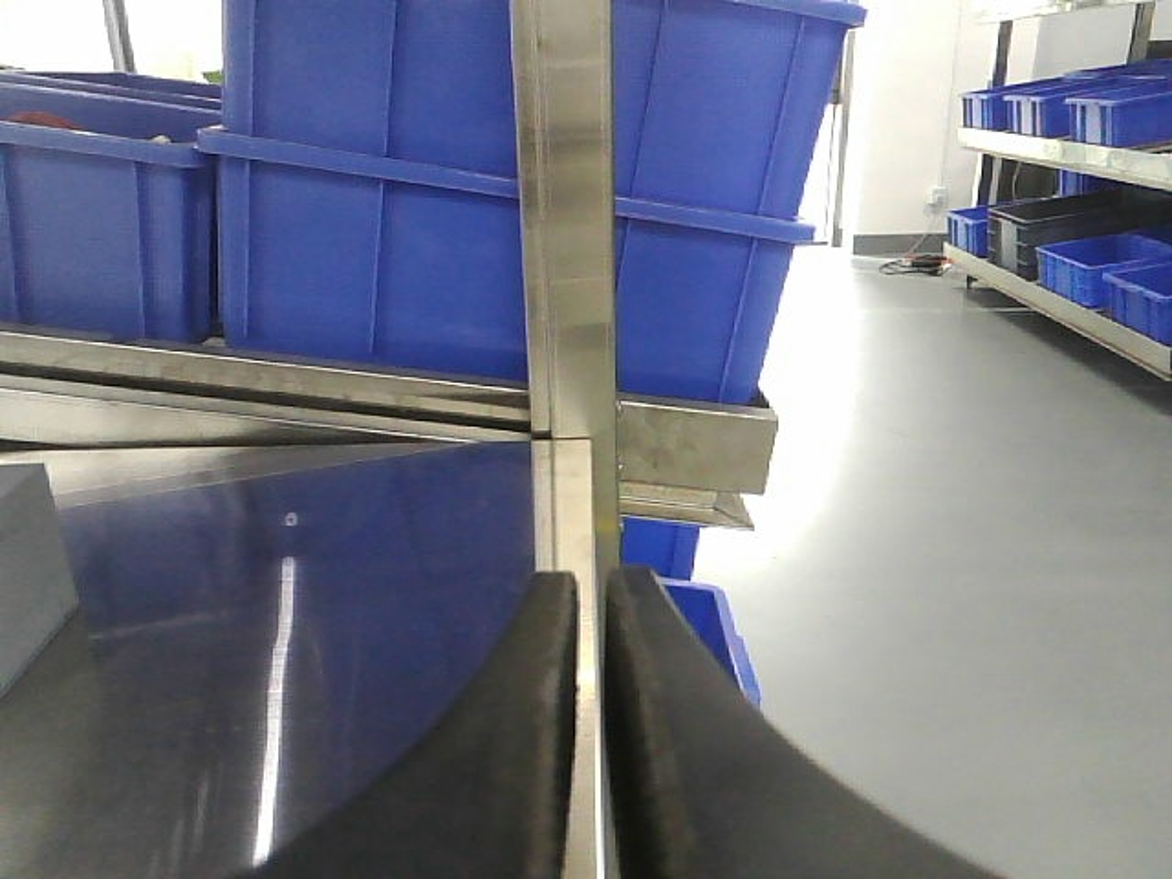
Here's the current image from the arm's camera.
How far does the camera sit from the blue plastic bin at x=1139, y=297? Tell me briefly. Maybe 2837 millimeters.
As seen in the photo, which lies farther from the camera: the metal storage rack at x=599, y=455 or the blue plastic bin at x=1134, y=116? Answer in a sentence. That's the blue plastic bin.
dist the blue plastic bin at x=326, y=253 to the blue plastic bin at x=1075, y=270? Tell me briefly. Around 3084 millimeters.
